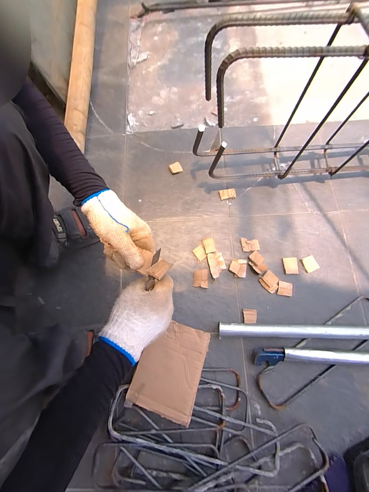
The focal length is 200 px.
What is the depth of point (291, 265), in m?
0.520
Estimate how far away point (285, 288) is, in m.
0.506
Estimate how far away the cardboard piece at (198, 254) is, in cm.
53.9
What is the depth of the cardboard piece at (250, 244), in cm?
53.8
